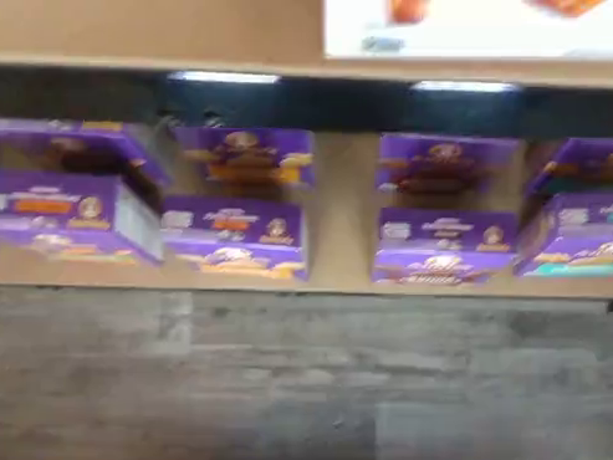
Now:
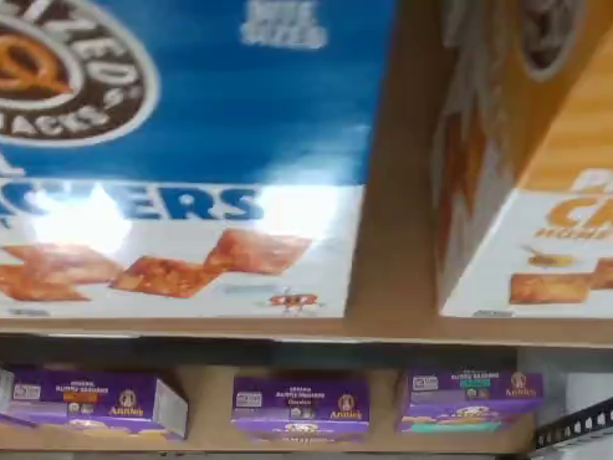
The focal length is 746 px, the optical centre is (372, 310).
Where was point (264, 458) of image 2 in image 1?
[377, 301]
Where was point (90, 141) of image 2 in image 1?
out of view
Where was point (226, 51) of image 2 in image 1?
out of view
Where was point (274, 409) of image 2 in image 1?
[420, 241]
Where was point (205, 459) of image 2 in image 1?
[320, 301]
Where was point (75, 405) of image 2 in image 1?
[225, 233]
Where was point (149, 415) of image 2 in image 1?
[298, 244]
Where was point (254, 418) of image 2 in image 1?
[399, 249]
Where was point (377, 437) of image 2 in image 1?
[497, 280]
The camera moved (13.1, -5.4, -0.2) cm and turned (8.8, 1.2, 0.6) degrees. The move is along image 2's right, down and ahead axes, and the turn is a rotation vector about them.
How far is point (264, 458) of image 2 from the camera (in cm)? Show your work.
In image 1: (377, 301)
Lens distortion: small
With the camera's turn undone = (377, 301) rotated by (-8.8, -1.2, -0.6) degrees = (362, 416)
Shift in x = 362 − 264 = 98 px
Pixels from centre = 362 − 372 = -10 px
Depth = (focal length × move right − pixels from centre × move ahead) / shift = (746 × 13.1 − (-10) × (-0.2)) / 98 = (9772.6 − 2) / 98 = 9770.6 / 98 = 99.7 cm
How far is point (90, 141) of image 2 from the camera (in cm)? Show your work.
In image 1: out of view, so can't triangulate
Depth ≈ 16.3 cm
